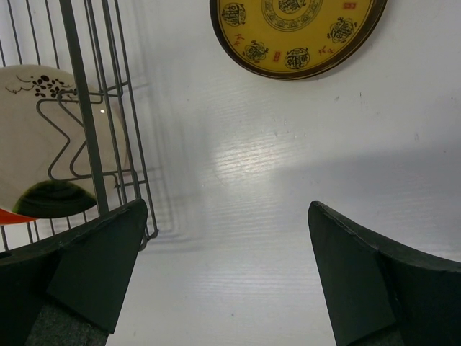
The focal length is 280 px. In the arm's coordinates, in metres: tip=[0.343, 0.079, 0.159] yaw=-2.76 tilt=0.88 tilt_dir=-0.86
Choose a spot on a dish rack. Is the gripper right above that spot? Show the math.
Dish rack: pixel (34, 27)
Spot straight below the gripper: (283, 182)
Gap right in the image: about -0.334 m
Gap up in the image: about 0.198 m
Image right, in the arm's axes = (cos(yaw), sin(yaw)) = (cos(-2.76), sin(-2.76)) = (-0.928, -0.372)
Image up, in the arm's axes = (-sin(yaw), cos(yaw)) = (0.372, -0.928)
Move = gap right * image right + gap up * image up = -0.334 * (-0.928, -0.372) + 0.198 * (0.372, -0.928) = (0.384, -0.059) m
New position = tip + move = (0.343, 0.079) + (0.384, -0.059) = (0.727, 0.020) m
Length of the move = sqrt(0.384^2 + (-0.059)^2) = 0.389 m
Lined up (within 0.02 m)? 0.389 >= 0.02, so no
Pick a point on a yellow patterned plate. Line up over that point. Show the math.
Yellow patterned plate: pixel (281, 39)
Spot straight below the gripper: (283, 182)
Gap right in the image: about -0.001 m
Gap up in the image: about 0.135 m
Image right, in the arm's axes = (cos(yaw), sin(yaw)) = (cos(-2.76), sin(-2.76)) = (-0.928, -0.372)
Image up, in the arm's axes = (-sin(yaw), cos(yaw)) = (0.372, -0.928)
Move = gap right * image right + gap up * image up = -0.001 * (-0.928, -0.372) + 0.135 * (0.372, -0.928) = (0.051, -0.125) m
New position = tip + move = (0.343, 0.079) + (0.051, -0.125) = (0.394, -0.046) m
Length of the move = sqrt(0.051^2 + (-0.125)^2) = 0.135 m
Lined up to begin with (within 0.02 m)? 0.135 >= 0.02, so no
